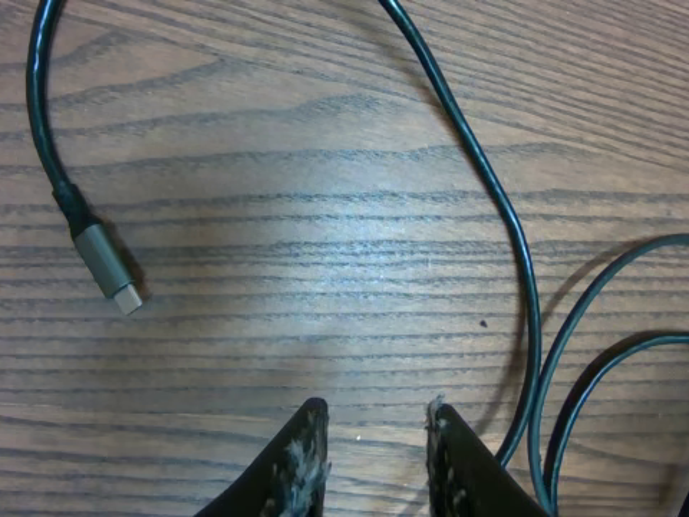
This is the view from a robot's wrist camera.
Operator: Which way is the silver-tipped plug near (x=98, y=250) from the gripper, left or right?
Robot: Easy: left.
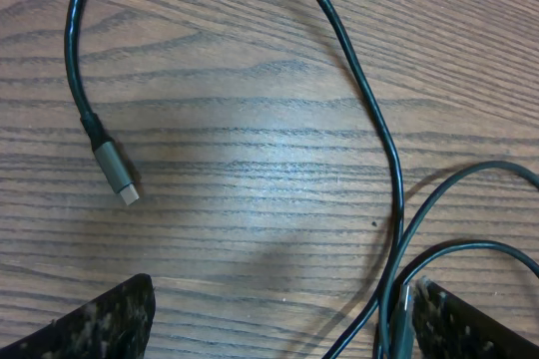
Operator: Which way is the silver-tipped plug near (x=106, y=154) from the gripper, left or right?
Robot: Easy: left.
